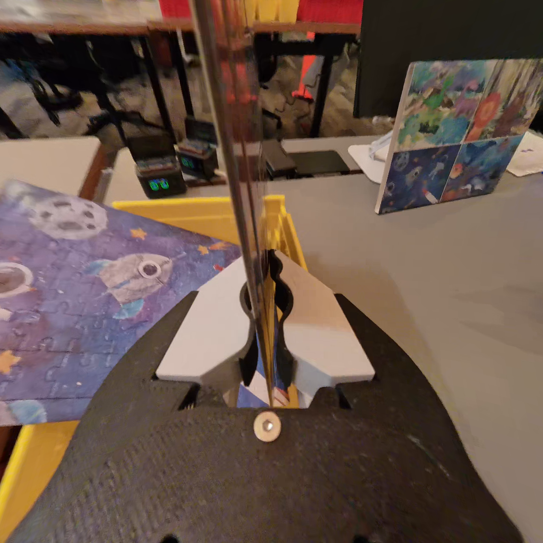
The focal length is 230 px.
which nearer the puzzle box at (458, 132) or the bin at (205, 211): The bin.
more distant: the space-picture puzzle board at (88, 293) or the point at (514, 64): The point at (514, 64).
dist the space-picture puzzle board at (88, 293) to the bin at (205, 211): 0.159 m.
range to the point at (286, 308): 0.094 m.
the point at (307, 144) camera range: 0.601 m.
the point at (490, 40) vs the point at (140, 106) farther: The point at (140, 106).
